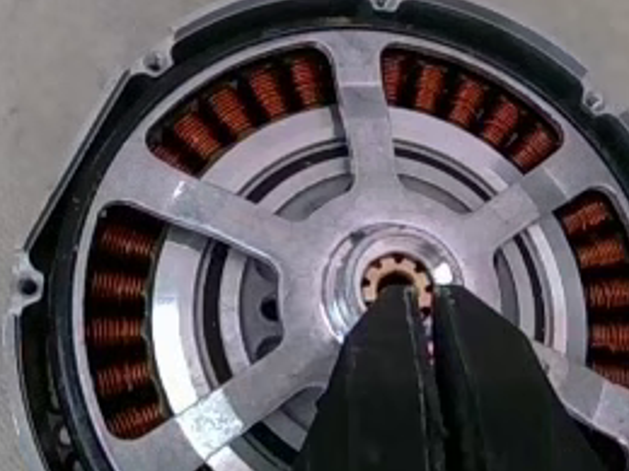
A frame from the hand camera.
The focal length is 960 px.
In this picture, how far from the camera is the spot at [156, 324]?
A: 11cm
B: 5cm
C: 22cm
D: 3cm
A
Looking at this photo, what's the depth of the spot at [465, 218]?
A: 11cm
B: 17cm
A
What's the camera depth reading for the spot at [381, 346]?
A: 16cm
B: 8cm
B
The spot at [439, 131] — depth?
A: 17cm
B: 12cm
B
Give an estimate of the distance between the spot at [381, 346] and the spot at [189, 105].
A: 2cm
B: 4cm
B
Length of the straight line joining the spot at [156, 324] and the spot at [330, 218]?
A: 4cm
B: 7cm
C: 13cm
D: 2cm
D
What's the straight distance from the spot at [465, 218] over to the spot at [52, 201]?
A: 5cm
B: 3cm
A
